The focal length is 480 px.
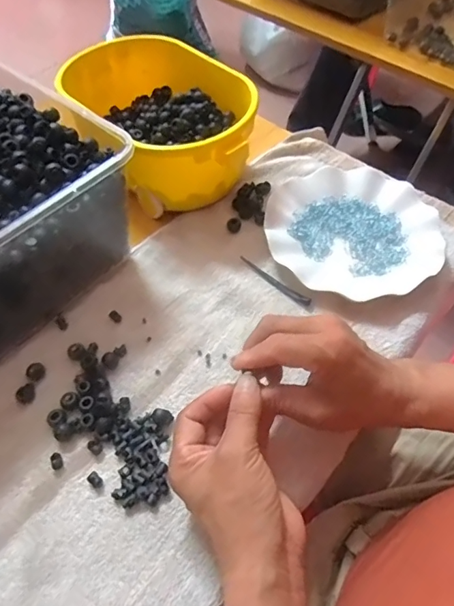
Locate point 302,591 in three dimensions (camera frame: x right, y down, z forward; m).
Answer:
(0.046, 0.176, 0.288)

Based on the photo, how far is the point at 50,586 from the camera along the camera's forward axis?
336 millimetres

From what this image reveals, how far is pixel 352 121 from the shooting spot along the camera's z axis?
4.672 feet

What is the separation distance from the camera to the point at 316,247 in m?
0.511

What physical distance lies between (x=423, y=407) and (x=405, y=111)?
1175mm

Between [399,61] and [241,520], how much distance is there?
745 millimetres

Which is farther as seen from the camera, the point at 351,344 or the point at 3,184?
the point at 3,184

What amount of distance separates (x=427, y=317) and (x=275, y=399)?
7.51 inches

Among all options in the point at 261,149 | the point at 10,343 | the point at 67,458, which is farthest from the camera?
the point at 261,149

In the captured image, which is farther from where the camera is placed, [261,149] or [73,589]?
[261,149]

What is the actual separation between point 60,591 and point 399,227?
1.485 feet

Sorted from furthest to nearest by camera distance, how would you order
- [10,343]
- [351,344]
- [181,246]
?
[181,246], [10,343], [351,344]

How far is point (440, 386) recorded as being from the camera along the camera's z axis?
35.5 cm

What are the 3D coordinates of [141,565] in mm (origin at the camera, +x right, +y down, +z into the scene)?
(-62, 191, 346)

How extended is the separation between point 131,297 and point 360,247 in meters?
0.246

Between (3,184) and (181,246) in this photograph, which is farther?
(181,246)

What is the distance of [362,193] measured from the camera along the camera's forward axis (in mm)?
546

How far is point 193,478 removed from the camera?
0.321m

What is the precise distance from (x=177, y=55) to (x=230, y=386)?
0.427 m

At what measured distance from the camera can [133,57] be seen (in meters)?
0.582

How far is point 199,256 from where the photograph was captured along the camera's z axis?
50.8cm

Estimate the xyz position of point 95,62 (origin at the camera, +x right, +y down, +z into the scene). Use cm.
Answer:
(-15.6, -28.4, 56.6)

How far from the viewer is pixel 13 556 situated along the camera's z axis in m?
0.349
